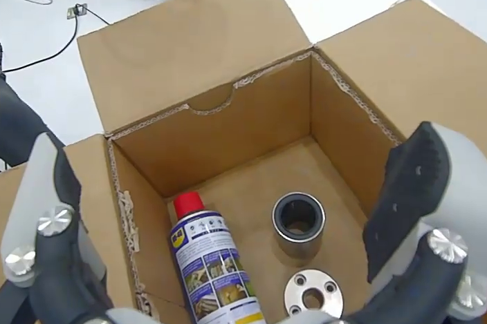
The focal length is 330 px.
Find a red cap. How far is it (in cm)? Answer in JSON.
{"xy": [190, 203], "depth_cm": 37.9}
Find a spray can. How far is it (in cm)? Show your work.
Position in the image: (224, 305)
Endpoints: (181, 278), (239, 256)
Size in pixels = √((239 − 181)² + (278 − 256)²) = 62 px
Actual size ≈ 6.0 cm
Distance = focal length × actual size ÷ size in pixels = 330 × 6.0 ÷ 62 = 31.9 cm
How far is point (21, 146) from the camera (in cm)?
87.7
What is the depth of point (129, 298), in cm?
22.9
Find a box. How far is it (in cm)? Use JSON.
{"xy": [214, 97], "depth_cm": 34.3}
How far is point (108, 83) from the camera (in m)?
0.34
